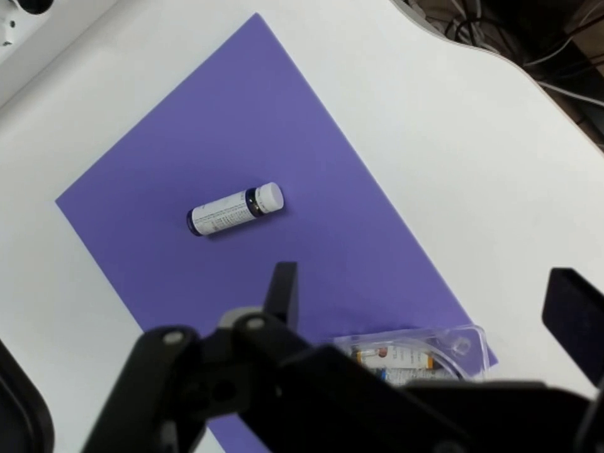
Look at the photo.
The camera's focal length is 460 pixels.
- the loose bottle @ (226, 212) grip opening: 2.5cm
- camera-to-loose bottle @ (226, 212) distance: 36.4cm
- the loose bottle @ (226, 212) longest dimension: 8.1cm
